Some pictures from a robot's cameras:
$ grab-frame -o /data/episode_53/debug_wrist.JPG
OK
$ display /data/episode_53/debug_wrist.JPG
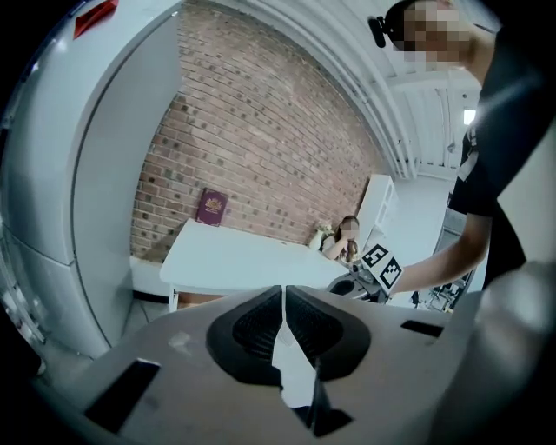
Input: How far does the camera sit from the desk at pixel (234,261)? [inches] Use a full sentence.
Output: Looking through the camera, the desk at pixel (234,261) is about 21.2 inches away.
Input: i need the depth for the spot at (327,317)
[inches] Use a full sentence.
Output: The spot at (327,317) has a depth from the camera of 2.3 inches.
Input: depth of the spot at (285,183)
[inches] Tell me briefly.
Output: The depth of the spot at (285,183) is 40.7 inches.
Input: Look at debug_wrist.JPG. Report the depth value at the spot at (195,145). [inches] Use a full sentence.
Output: The range from the camera to the spot at (195,145) is 25.6 inches.
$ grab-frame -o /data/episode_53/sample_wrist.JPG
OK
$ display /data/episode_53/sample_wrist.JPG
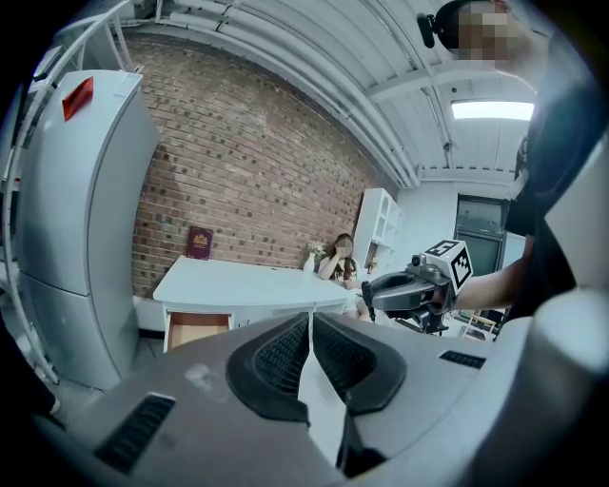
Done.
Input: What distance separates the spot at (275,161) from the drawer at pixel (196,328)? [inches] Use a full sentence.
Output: The distance separating the spot at (275,161) and the drawer at pixel (196,328) is roughly 50.9 inches.
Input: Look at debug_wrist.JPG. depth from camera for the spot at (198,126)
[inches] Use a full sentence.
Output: From the lens, the spot at (198,126) is about 24.4 inches away.
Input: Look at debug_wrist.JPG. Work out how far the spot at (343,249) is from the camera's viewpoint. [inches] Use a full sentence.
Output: The distance between the camera and the spot at (343,249) comes out to 51.0 inches.
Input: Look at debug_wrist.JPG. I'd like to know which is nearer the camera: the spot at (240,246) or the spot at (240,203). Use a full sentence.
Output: Of the spot at (240,246) and the spot at (240,203), the shallower in depth is the spot at (240,246).
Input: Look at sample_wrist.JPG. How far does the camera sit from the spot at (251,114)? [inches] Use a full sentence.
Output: The range from the camera to the spot at (251,114) is 35.9 inches.
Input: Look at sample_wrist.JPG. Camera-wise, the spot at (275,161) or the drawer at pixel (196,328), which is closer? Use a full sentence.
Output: Looking at the spot at (275,161) and the drawer at pixel (196,328), what sits nearer the lens is the drawer at pixel (196,328).
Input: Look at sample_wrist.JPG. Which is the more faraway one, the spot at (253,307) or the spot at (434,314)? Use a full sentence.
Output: Of the spot at (253,307) and the spot at (434,314), the one farther from the camera is the spot at (253,307).
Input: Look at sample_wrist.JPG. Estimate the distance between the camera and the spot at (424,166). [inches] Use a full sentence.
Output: Seen from the camera, the spot at (424,166) lies at a depth of 85.6 inches.
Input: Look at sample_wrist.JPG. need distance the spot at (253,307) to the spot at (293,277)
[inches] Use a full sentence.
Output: In the real scene, the spot at (253,307) and the spot at (293,277) are separated by 21.9 inches, point to point.
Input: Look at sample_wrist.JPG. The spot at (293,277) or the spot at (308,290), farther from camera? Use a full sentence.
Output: Between the spot at (293,277) and the spot at (308,290), the object deeper in the scene is the spot at (293,277).
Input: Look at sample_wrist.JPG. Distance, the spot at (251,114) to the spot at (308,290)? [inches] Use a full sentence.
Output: A straight line from the spot at (251,114) to the spot at (308,290) would be 57.6 inches long.
